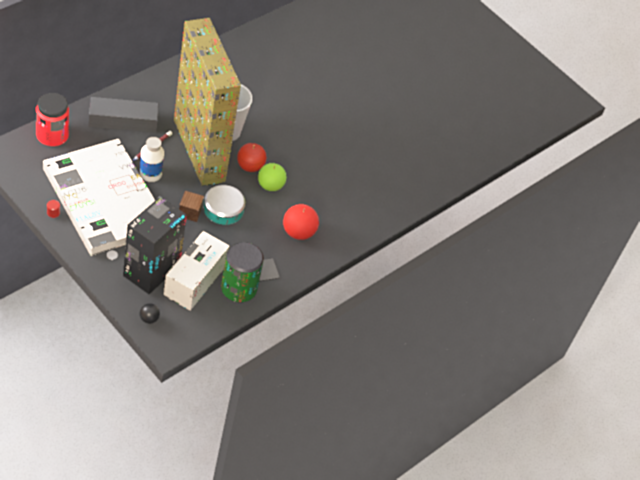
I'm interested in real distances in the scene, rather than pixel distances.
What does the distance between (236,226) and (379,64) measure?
0.62 m

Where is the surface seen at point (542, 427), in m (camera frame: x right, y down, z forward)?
(0.605, 0.510, 3.636)

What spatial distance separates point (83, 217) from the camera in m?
2.72

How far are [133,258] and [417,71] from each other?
3.058 feet

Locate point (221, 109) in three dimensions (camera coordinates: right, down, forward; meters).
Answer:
(-0.197, -0.261, 2.678)

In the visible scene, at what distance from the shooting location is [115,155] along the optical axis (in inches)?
111.69

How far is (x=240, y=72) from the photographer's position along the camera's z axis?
3083 mm

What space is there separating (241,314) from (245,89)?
1.736 ft

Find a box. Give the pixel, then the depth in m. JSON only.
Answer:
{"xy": [153, 244], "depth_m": 2.535}

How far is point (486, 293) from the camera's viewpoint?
2.86 metres

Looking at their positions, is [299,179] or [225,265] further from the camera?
[299,179]

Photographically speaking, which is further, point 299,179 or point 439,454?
point 439,454

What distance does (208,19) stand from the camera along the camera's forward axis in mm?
2742

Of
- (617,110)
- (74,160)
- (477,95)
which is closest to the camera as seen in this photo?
(74,160)

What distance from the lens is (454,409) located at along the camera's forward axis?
336.6 centimetres

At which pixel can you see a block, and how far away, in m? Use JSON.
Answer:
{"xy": [123, 114], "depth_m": 2.889}

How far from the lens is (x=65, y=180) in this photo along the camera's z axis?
277.4cm

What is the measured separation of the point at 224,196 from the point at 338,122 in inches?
14.92

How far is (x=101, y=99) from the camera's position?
2905mm
